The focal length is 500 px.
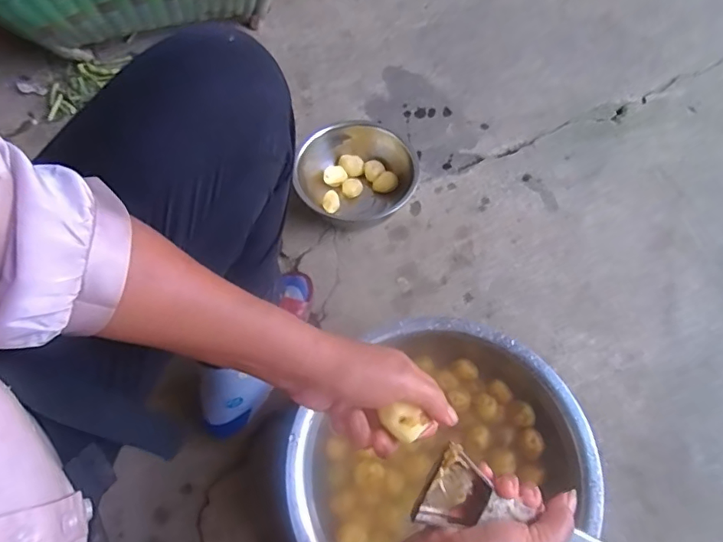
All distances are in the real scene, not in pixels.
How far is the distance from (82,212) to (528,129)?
780 mm

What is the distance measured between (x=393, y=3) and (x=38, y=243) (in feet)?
3.082

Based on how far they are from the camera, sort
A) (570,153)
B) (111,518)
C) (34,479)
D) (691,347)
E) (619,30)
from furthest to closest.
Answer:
1. (619,30)
2. (570,153)
3. (691,347)
4. (111,518)
5. (34,479)

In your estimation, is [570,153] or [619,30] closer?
[570,153]

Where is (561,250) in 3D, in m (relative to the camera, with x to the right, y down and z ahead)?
(0.313, -0.032, 0.788)

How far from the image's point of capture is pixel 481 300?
0.753 metres

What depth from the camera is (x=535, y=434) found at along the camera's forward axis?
60.9cm

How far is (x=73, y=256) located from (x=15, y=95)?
2.855ft

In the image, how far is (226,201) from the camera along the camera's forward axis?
0.368m

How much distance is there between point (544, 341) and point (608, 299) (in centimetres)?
12.5

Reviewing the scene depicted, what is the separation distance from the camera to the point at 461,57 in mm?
973

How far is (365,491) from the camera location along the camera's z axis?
1.970ft

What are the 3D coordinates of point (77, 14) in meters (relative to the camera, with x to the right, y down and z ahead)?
(-0.467, -0.423, 0.824)

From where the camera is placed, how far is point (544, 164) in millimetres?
850

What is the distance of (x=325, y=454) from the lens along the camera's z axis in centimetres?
61.5

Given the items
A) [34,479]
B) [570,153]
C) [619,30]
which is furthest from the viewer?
[619,30]

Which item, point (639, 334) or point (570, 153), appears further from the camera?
point (570, 153)

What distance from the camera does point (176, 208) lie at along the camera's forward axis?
350mm

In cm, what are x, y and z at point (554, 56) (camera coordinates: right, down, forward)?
(37.1, -41.3, 96.4)

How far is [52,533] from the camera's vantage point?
0.240 m

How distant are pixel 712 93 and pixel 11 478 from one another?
1.150 meters

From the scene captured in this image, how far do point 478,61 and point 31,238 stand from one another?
0.895 meters

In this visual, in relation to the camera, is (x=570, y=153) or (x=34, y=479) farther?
(x=570, y=153)
